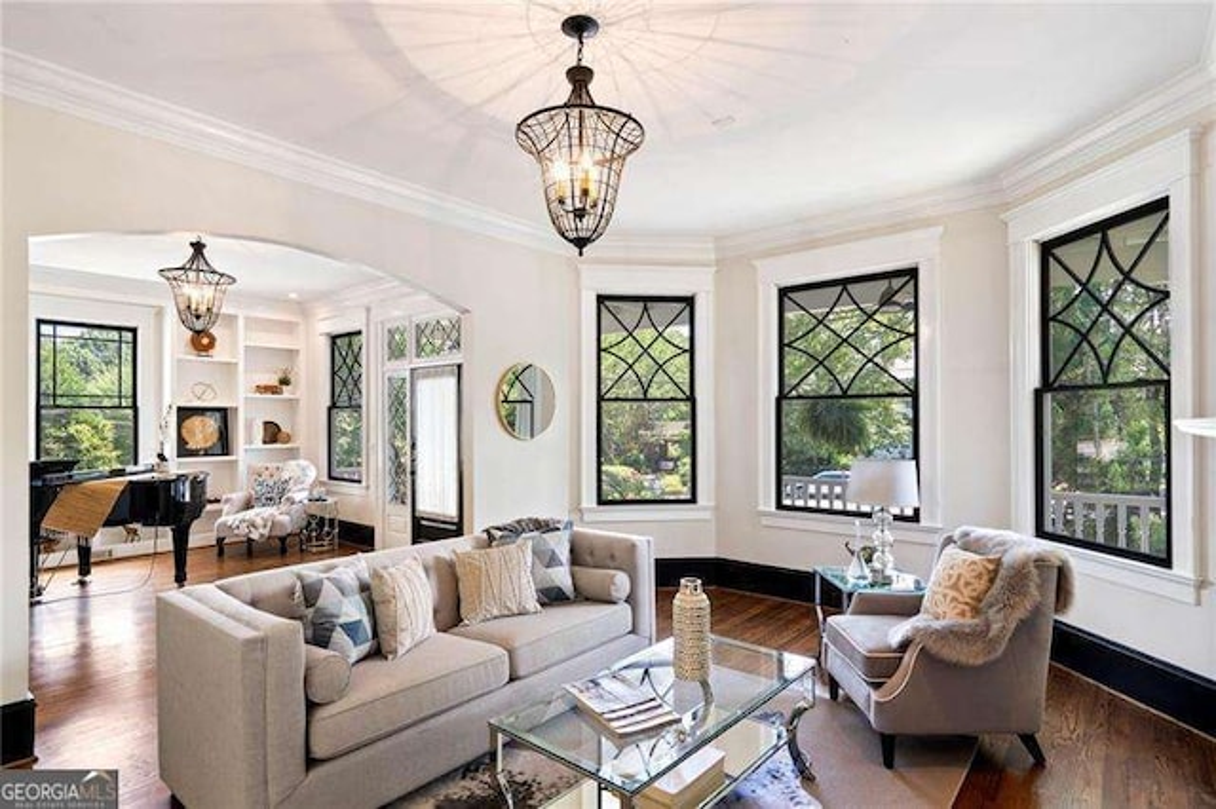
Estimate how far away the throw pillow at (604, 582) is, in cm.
360.0
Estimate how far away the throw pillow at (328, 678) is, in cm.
225.8
